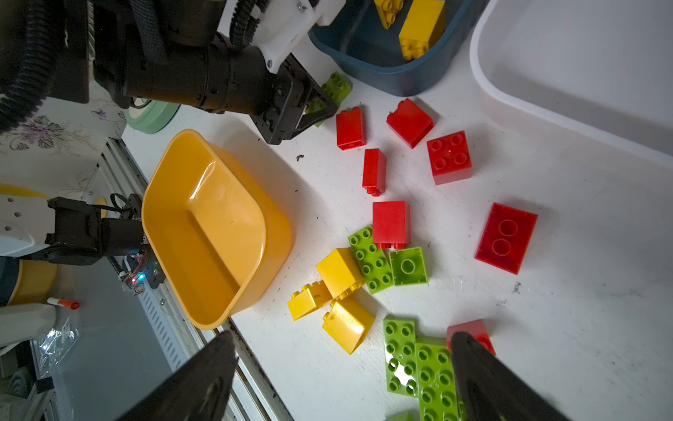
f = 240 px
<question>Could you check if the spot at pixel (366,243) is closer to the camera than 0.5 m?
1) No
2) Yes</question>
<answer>2</answer>
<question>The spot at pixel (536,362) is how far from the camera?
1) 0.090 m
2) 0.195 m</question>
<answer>2</answer>
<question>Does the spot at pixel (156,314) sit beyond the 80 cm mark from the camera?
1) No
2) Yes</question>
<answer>1</answer>
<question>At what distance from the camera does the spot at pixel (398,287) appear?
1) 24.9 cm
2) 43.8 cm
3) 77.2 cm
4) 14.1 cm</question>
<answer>1</answer>
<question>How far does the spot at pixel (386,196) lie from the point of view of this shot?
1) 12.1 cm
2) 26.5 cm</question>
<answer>2</answer>
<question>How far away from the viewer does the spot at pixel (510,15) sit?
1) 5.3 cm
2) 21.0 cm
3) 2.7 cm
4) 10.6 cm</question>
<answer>2</answer>
